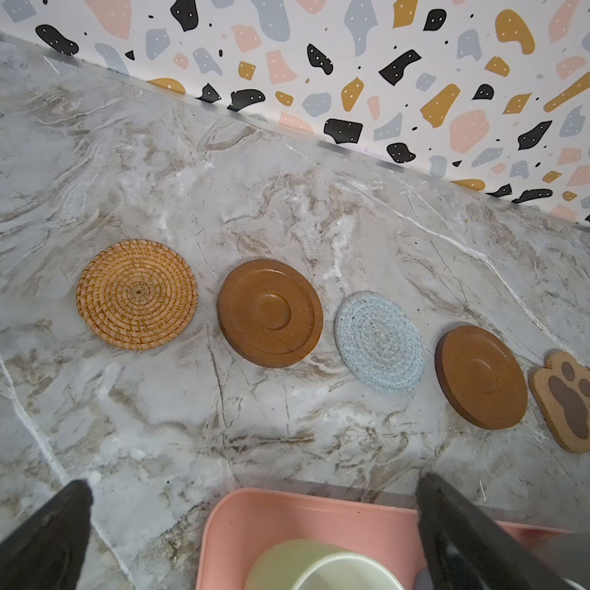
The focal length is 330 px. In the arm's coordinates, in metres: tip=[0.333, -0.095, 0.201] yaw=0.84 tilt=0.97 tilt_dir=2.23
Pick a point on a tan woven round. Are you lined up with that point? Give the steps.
Tan woven round: pixel (137, 291)
Spot straight below the gripper: (186, 499)
Error right in the picture: about -0.060 m
Error up in the picture: about 0.161 m
Picture right, in the arm's axes = (cos(yaw), sin(yaw)) = (cos(0.84), sin(0.84)) = (0.667, 0.745)
Picture up, in the arm's axes = (-sin(yaw), cos(yaw)) = (-0.745, 0.667)
Move = error right * picture right + error up * picture up = -0.060 * (0.667, 0.745) + 0.161 * (-0.745, 0.667) = (-0.160, 0.063) m
New position = tip + move = (0.333, -0.095) + (-0.160, 0.063) = (0.173, -0.032) m
Length of the move = sqrt((-0.160)^2 + 0.063^2) = 0.172 m
Lined up (within 0.02 m)? 0.172 >= 0.02, so no
